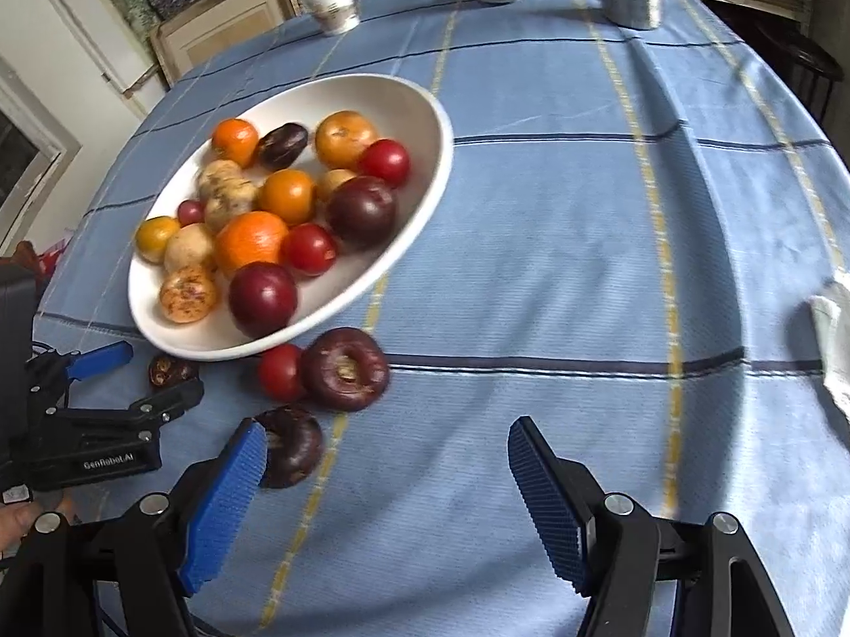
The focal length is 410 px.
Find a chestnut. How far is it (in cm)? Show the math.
Pixel: (344, 370)
Endpoints: (315, 340), (375, 400)
Span in the image = √((375 − 315)² + (400 − 340)²) = 85 px
Real span ≈ 4.0 cm
Distance from the camera = focal length × real span / span in the image = 410 × 4.0 / 85 = 19.3 cm
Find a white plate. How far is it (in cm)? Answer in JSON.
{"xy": [403, 112], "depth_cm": 26.6}
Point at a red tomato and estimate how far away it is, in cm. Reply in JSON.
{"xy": [384, 160], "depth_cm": 23.0}
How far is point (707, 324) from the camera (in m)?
0.150
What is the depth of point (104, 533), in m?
0.064
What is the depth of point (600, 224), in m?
0.200
